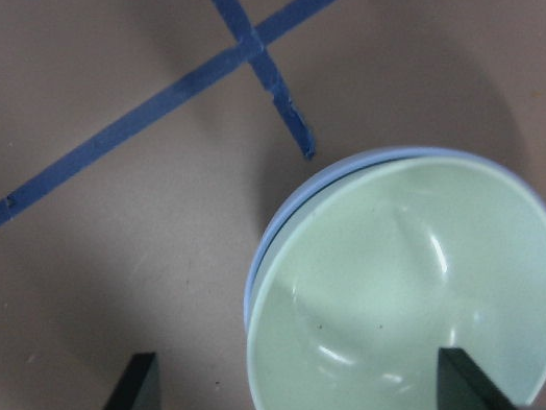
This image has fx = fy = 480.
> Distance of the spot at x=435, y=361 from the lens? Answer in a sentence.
It's 0.248m away.
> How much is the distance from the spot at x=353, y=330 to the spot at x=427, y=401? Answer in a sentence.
I'd say 0.048m.
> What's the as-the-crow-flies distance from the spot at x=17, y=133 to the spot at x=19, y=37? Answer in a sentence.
That's roughly 0.044m.
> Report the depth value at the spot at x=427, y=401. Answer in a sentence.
It's 0.242m away.
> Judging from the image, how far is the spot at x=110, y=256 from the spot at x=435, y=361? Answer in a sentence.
They're about 0.173m apart.
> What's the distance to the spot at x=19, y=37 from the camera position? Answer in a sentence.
Its depth is about 0.209m.
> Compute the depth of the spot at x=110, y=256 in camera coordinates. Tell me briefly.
Depth: 0.249m.
